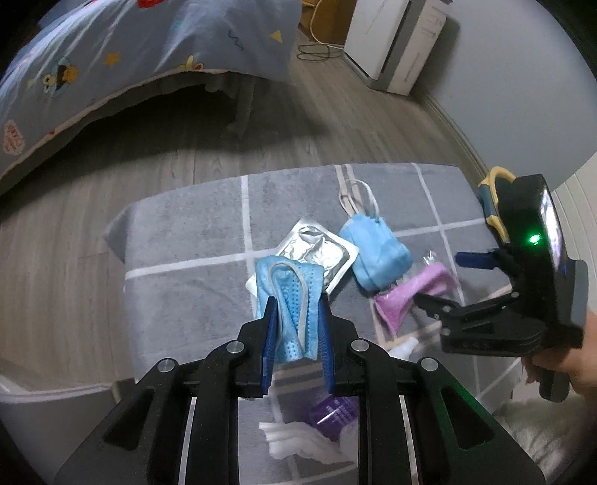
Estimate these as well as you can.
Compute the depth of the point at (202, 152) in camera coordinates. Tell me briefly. Maybe 54.4 centimeters.
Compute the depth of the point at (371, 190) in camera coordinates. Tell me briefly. Maybe 27.3 centimeters.
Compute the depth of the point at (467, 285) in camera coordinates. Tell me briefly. Maybe 24.2 centimeters.
